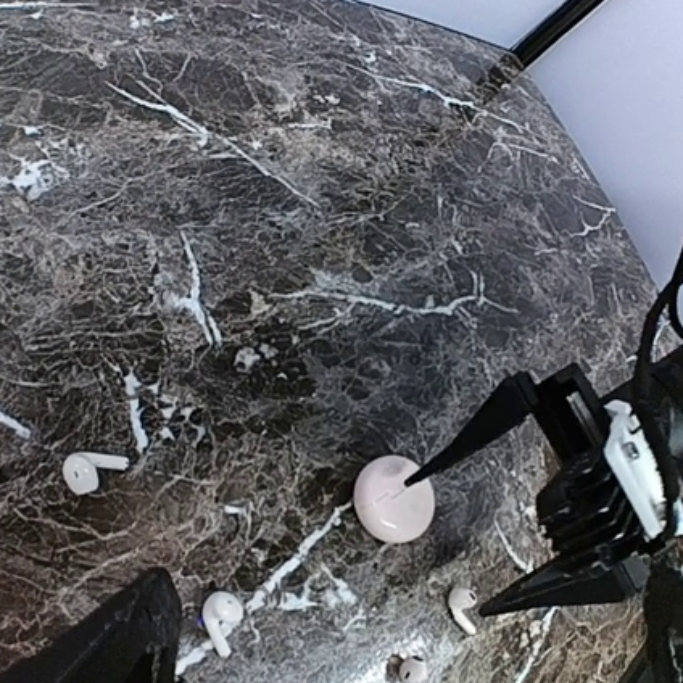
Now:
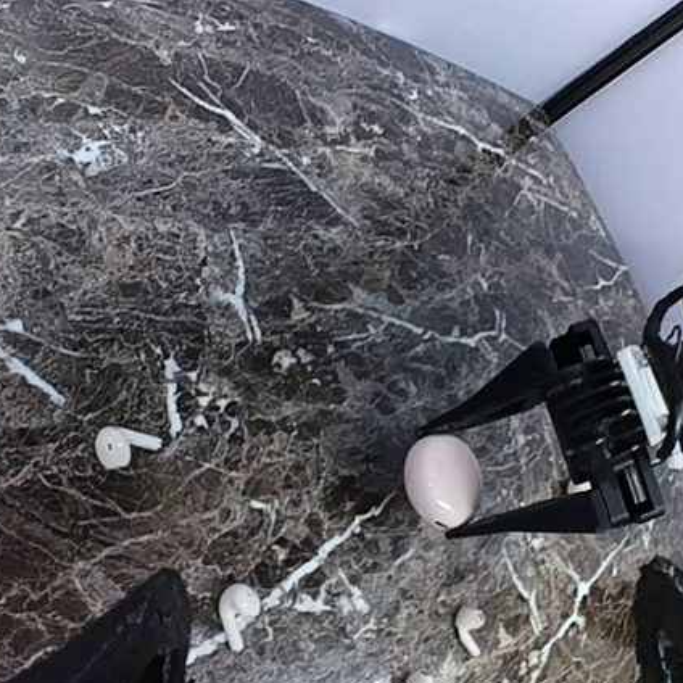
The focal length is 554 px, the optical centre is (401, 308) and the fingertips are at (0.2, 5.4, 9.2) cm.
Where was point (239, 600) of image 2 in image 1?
[220, 608]
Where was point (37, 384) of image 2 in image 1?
[2, 420]
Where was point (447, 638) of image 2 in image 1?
[440, 619]
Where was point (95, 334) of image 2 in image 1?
[53, 361]
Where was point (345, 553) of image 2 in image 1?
[327, 547]
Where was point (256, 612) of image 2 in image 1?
[240, 617]
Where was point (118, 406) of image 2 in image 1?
[83, 431]
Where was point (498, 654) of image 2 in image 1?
[497, 629]
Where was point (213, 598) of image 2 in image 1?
[196, 607]
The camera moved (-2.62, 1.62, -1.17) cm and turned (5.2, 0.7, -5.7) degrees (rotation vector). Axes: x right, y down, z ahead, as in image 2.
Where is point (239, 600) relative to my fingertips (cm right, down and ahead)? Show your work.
Match in image 1: (220, 608)
Lens distortion: too large to triangulate
Estimated depth ≈ 20.7 cm
Right of the camera ≈ -6.9 cm
Down from the camera ≈ 12.4 cm
Offset = (right, down, depth) - fingertips = (-6.9, 12.4, 20.7) - (0.2, 5.4, 9.2) = (-7.1, 7.0, 11.5) cm
Would closing now pinch that exact spot? no
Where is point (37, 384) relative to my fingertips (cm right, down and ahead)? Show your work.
Match in image 1: (2, 420)
Lens distortion: too large to triangulate
Estimated depth ≈ 20.1 cm
Right of the camera ≈ -15.7 cm
Down from the camera ≈ 3.3 cm
Offset = (right, down, depth) - fingertips = (-15.7, 3.3, 20.1) - (0.2, 5.4, 9.2) = (-15.9, -2.1, 10.9) cm
Would closing now pinch that exact spot? no
